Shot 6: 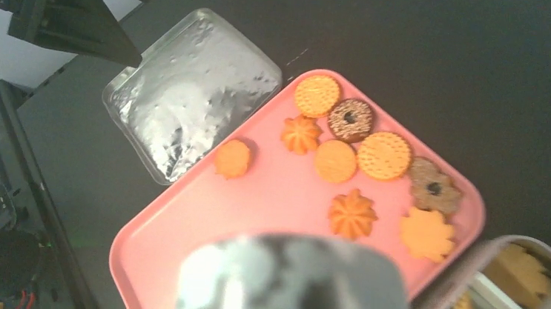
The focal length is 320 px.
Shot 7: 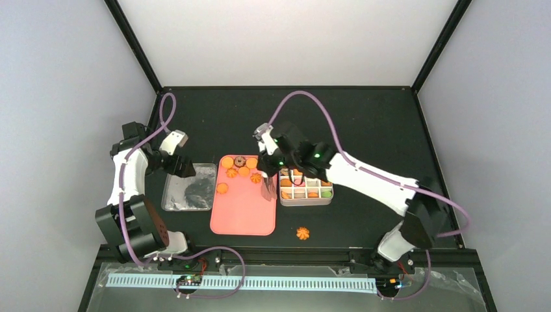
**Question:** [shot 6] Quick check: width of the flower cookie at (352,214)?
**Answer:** Around 4.0 centimetres.

